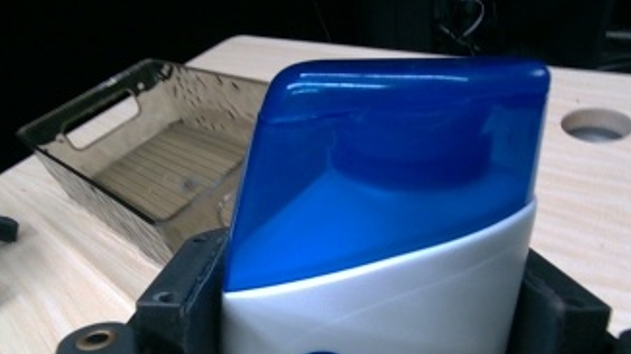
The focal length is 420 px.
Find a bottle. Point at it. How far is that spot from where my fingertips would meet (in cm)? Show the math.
Where the fingertips would meet: pixel (342, 250), depth ≈ 11.2 cm
Bottle: pixel (382, 227), depth ≈ 6.7 cm
Ahead = object depth − fingertip depth = 6.7 − 11.2 = -4.5 cm
Right of the fingertips ≈ 0.3 cm
Down from the fingertips ≈ -0.6 cm
Total distance = √(ahead² + right² + down²) = √((-4.5)² + 0.3² + (-0.6)²) = 4.5 cm
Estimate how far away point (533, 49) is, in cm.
158.4
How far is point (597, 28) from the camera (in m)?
1.199
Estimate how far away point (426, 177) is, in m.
0.065
